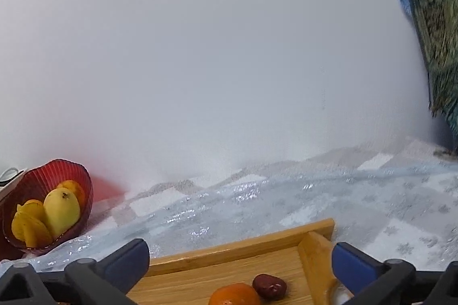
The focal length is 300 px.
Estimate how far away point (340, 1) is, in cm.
47.2
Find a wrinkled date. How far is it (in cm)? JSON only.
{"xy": [270, 286], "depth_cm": 24.3}
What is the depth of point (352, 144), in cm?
59.3
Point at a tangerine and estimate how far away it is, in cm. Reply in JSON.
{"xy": [233, 303], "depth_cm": 21.5}
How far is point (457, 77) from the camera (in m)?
0.39
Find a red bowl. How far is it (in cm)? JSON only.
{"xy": [43, 175], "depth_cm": 56.5}
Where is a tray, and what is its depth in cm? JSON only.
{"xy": [245, 247], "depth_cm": 30.3}
